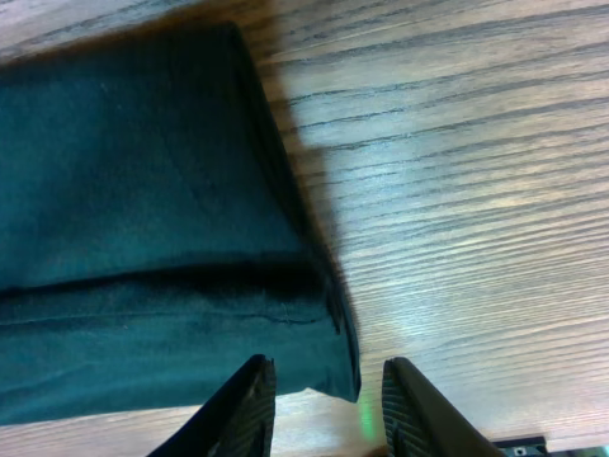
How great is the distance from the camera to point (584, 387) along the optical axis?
0.870 feet

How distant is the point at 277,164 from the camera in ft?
0.405

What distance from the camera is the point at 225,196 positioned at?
128mm

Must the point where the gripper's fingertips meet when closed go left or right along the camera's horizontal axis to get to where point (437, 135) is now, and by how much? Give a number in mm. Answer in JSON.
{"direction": "right", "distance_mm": 34}

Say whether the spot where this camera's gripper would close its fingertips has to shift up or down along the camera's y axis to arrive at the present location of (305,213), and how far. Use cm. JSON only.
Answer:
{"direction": "up", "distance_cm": 3.9}

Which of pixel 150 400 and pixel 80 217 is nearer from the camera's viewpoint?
pixel 80 217

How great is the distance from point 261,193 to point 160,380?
0.143m

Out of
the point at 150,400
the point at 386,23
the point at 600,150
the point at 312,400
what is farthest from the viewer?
the point at 312,400

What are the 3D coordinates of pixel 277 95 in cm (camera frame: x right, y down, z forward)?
(-0.7, -3.6, 11.1)

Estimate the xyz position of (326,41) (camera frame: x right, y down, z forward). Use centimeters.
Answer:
(0.6, -4.6, 10.0)

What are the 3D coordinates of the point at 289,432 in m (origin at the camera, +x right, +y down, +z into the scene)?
(-0.011, 0.153, 0.310)

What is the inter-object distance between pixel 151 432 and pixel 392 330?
0.207 m

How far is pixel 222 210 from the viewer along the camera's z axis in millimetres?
132

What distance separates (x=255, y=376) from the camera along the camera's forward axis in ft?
0.273

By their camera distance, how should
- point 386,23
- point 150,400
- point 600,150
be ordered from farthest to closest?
1. point 150,400
2. point 600,150
3. point 386,23

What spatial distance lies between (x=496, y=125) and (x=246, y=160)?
0.074 meters

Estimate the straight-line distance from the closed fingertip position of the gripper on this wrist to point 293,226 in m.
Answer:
0.058

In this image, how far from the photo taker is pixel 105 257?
0.484ft

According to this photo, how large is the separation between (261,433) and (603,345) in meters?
0.222

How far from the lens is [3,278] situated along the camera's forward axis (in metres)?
0.158

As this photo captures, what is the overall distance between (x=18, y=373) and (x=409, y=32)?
0.744 ft

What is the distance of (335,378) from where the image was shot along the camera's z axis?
225mm

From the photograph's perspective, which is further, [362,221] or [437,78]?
[362,221]

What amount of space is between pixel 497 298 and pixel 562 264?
32 millimetres

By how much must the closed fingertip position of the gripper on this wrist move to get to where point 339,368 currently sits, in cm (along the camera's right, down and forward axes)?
(1.3, 3.9, 12.2)

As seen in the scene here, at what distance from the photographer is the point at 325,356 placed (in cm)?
20.5
